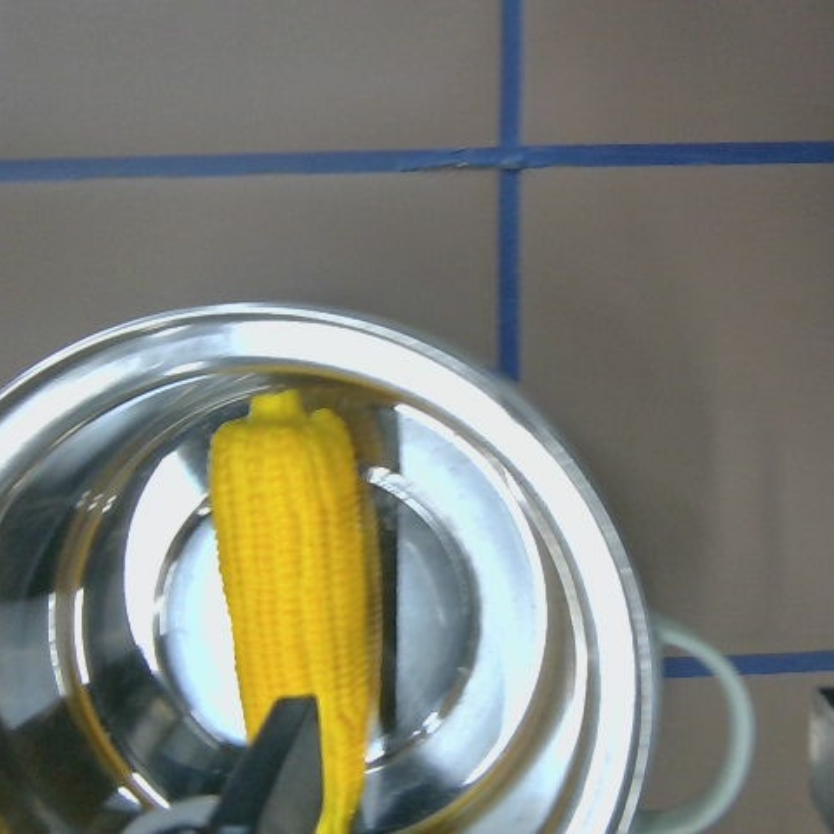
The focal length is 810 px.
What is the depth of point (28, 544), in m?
0.285
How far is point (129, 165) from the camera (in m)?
0.357
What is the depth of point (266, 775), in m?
0.117
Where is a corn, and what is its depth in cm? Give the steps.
Location: (297, 593)
Edges: (234, 624), (378, 602)
Apparent size = sqrt((378 - 234)**2 + (624 - 602)**2) = 146 px
Physical size ~ 5.4 cm
Depth = focal length * physical size / apparent size = 810 * 5.4 / 146 = 30.0 cm
